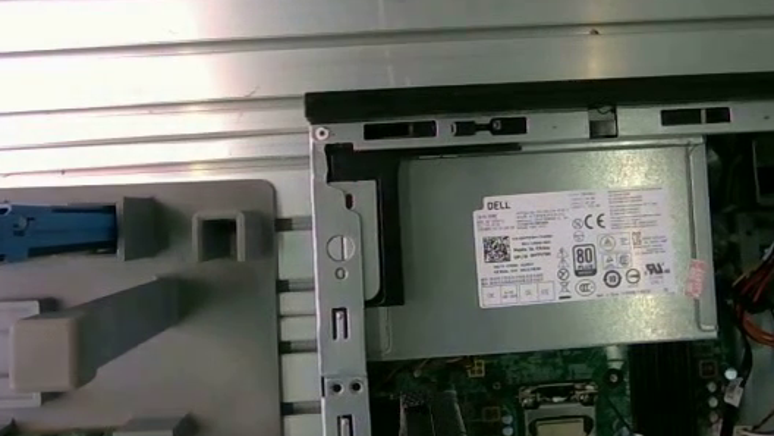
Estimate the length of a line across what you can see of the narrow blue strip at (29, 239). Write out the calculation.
Real size ≈ 2.3 cm
Edge pixels: (28, 206), (30, 258)
Apparent size = √((30 - 28)² + (258 - 206)²) = 52 px
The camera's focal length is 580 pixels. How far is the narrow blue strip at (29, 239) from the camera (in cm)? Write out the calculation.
Distance from the camera = focal length × real size / apparent size = 580 × 2.3 / 52 = 25.7 cm
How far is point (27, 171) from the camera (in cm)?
37.5
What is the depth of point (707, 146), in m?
0.233
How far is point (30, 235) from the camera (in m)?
0.254
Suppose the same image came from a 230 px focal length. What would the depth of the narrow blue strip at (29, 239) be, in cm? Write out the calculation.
Distance from the camera = focal length × real size / apparent size = 230 × 2.3 / 52 = 10.2 cm
